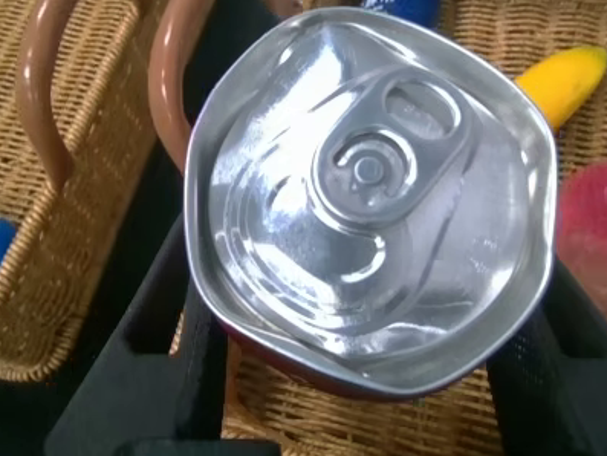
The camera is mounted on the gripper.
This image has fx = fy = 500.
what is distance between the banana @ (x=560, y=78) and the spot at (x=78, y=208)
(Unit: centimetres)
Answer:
25.5 cm
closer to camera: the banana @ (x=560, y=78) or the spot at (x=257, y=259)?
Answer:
The spot at (x=257, y=259)
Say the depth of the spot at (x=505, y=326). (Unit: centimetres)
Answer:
8.4 cm
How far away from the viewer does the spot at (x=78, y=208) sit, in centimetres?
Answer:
25.2 cm
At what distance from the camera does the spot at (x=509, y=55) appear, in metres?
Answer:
0.303 m
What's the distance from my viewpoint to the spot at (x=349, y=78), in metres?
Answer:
0.095 m
